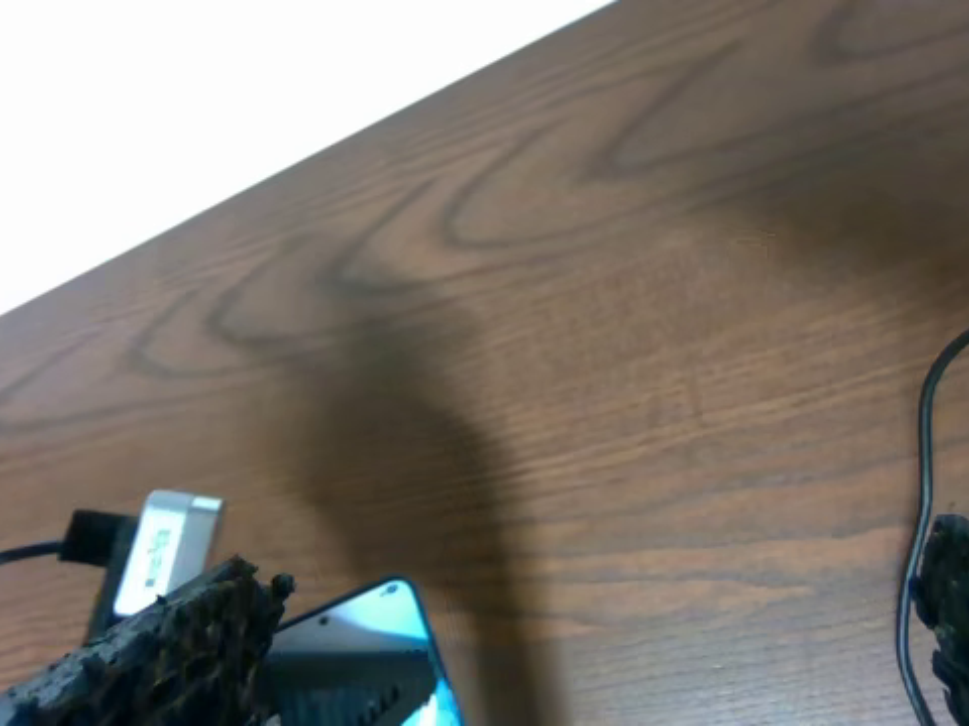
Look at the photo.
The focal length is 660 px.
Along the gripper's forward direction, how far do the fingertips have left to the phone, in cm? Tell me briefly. I'd say 10.7 cm.
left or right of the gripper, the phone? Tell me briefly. It's left for the phone.
